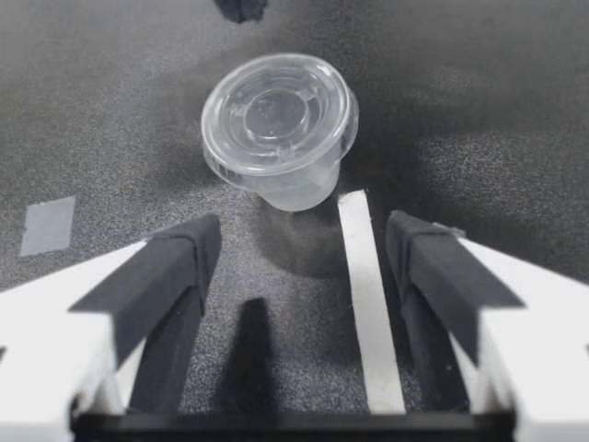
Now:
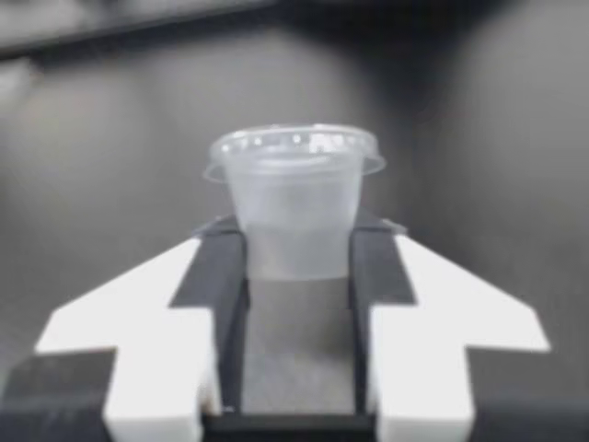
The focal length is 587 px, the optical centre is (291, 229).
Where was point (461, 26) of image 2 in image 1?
out of view
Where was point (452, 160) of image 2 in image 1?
out of view
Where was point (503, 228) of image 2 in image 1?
[414, 37]
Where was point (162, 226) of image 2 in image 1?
[19, 87]
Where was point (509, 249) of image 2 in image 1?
[421, 61]
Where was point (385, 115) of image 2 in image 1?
out of view
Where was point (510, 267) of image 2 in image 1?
[423, 83]
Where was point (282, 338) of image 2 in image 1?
[175, 202]
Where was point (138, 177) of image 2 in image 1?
out of view
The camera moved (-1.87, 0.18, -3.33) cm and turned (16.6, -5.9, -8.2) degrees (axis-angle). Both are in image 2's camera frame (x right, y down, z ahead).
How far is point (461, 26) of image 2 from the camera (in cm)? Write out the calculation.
In image 1: out of view, so can't triangulate
Estimated depth: about 40.5 cm
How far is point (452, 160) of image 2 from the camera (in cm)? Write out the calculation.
In image 1: out of view, so can't triangulate
Estimated depth: about 30.0 cm
